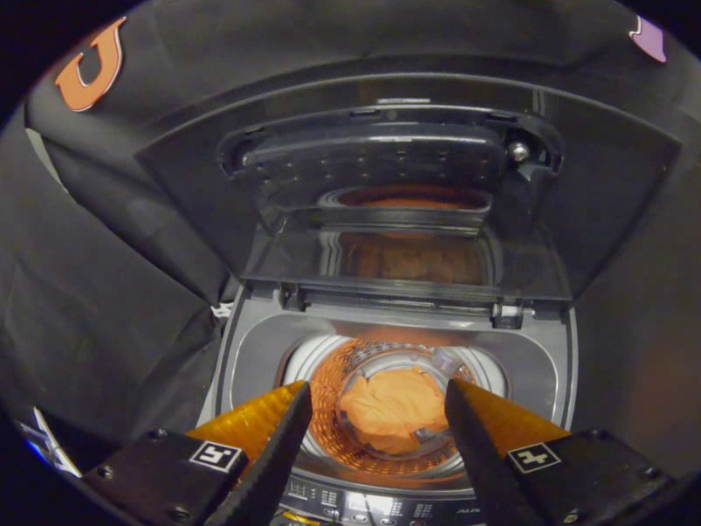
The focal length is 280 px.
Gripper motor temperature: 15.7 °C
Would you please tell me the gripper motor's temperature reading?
15.7 °C
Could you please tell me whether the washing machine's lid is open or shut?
It is open
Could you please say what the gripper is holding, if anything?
The gripper isn't holding anything.
Tell me: the top-loading washing machine at column 560, row 368 or point column 380, row 100, which is nearer the camera?
point column 380, row 100
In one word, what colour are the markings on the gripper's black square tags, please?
White
What's the range from the camera to point column 253, row 413? (in cm) Just the number.
10.5
